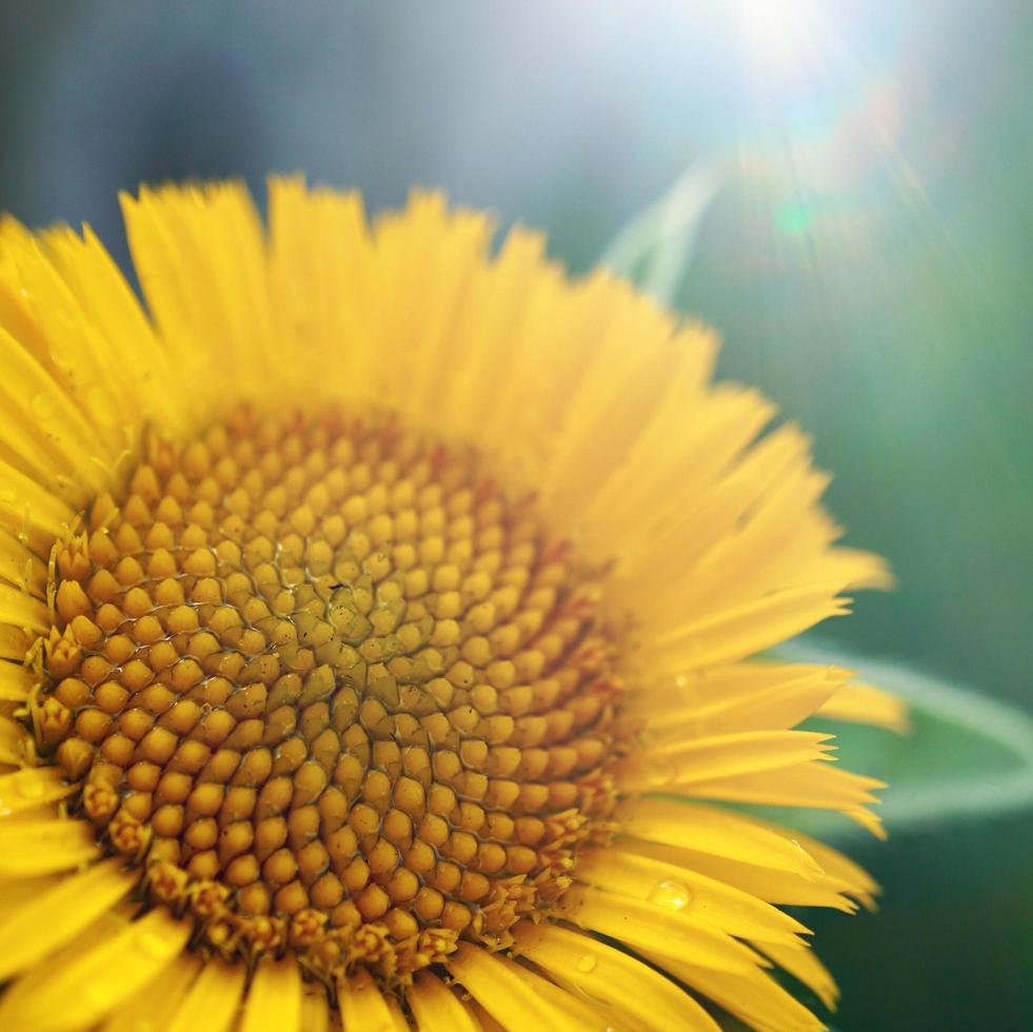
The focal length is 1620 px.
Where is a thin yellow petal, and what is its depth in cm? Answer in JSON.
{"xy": [758, 877], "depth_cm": 8.0}
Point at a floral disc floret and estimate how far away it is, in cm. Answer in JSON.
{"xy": [331, 694], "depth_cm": 7.9}
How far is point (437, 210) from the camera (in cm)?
10.6
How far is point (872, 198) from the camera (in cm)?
10.5
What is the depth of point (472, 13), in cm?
11.3
